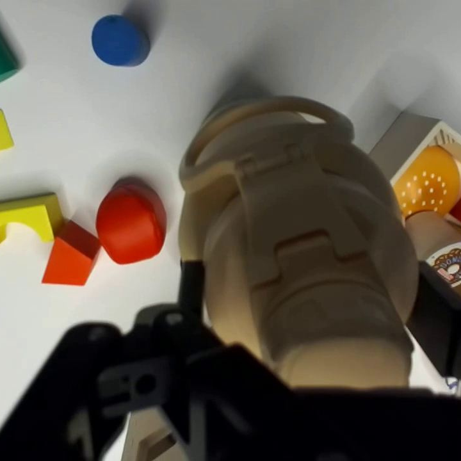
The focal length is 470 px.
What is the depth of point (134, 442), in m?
0.367
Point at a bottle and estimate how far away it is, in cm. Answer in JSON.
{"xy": [307, 211], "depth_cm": 13.8}
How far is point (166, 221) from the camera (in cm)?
39.0
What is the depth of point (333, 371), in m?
0.124
